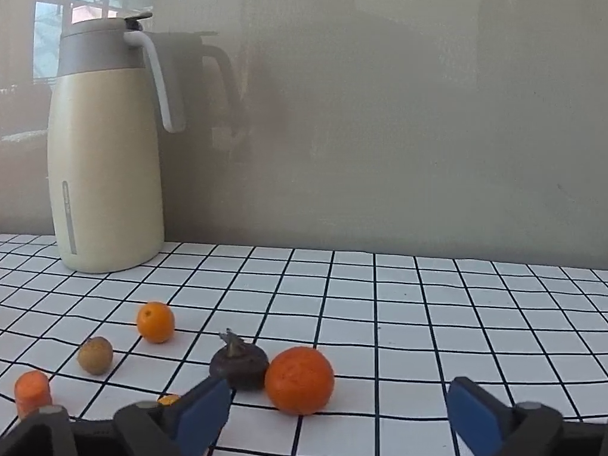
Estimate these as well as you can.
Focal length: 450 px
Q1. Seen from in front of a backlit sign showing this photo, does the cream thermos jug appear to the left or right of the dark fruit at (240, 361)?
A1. left

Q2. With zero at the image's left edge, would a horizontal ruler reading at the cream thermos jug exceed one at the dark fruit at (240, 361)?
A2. no

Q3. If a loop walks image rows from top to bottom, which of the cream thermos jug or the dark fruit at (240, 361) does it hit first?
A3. the cream thermos jug

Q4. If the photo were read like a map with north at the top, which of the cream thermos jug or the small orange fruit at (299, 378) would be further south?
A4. the small orange fruit

